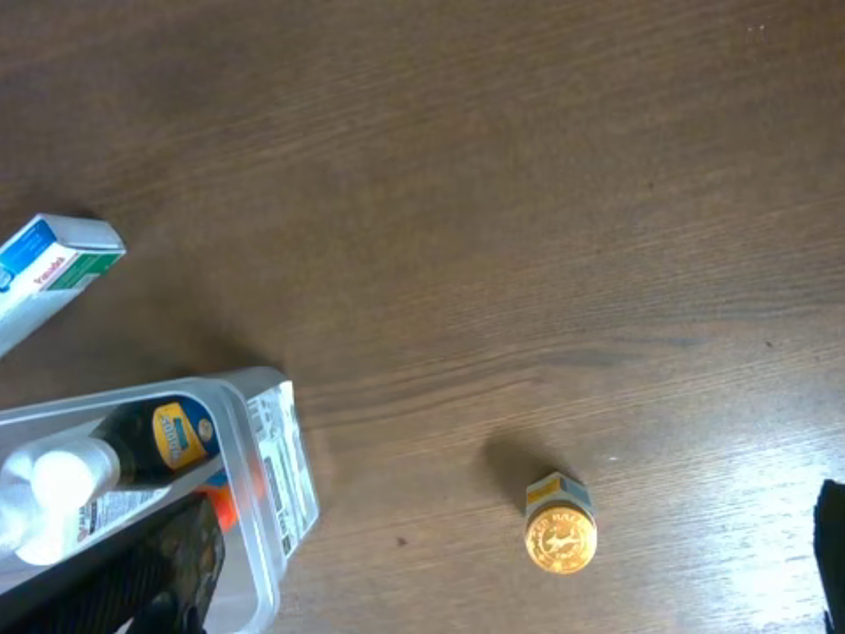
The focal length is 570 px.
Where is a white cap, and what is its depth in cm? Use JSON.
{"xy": [74, 474], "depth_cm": 25.6}
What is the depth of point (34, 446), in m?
0.280
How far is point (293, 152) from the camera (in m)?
0.354
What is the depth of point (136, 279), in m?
0.367
